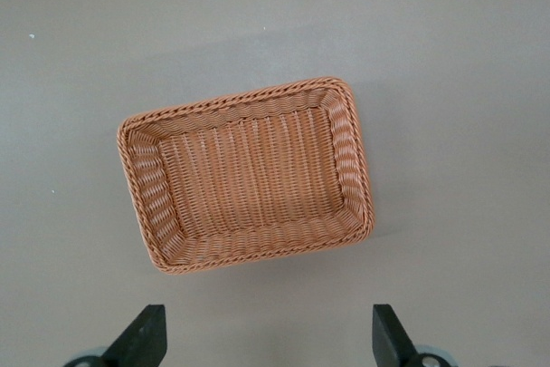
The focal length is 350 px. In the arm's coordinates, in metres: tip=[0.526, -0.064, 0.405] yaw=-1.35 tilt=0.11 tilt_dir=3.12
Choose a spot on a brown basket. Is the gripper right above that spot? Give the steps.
Brown basket: at (254, 175)
Where the gripper would land: (292, 171)
Gap right in the image ~ -0.060 m
Gap up in the image ~ -0.006 m
Image right, in the arm's axes = (cos(yaw), sin(yaw)) = (cos(-1.35), sin(-1.35)) = (0.219, -0.976)
Image up, in the arm's axes = (-sin(yaw), cos(yaw)) = (0.976, 0.219)
Move = gap right * image right + gap up * image up = -0.060 * (0.219, -0.976) + (-0.006) * (0.976, 0.219) = (-0.019, 0.057) m
Target = tip + move = (0.526, -0.064) + (-0.019, 0.057) = (0.507, -0.007) m
Distance to move = sqrt((-0.019)**2 + 0.057**2) = 0.060 m
Lined up (within 0.02 m)? 0.060 >= 0.02, so no
